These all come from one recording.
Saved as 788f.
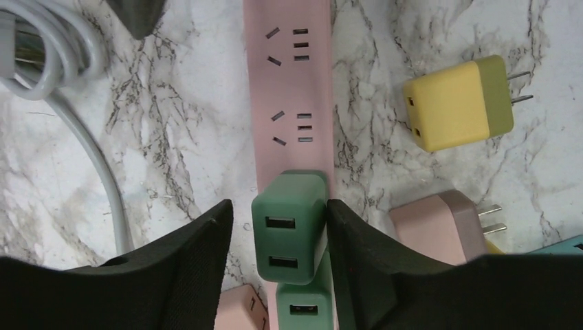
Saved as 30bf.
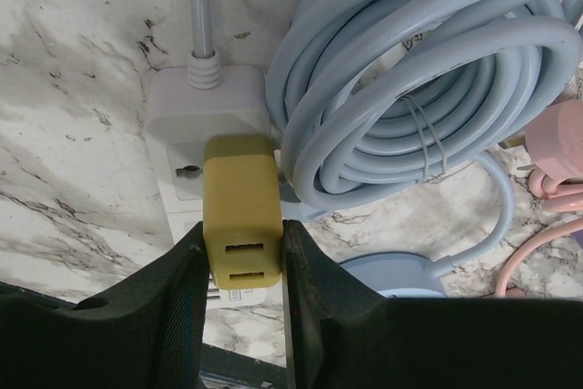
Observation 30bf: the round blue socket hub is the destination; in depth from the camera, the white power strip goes farther
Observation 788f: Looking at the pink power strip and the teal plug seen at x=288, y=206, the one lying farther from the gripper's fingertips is the pink power strip.
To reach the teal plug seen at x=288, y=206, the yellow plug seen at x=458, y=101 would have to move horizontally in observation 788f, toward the left.
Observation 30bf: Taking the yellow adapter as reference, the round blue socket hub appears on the right side in the photo.
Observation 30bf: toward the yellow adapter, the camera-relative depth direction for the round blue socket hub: closer
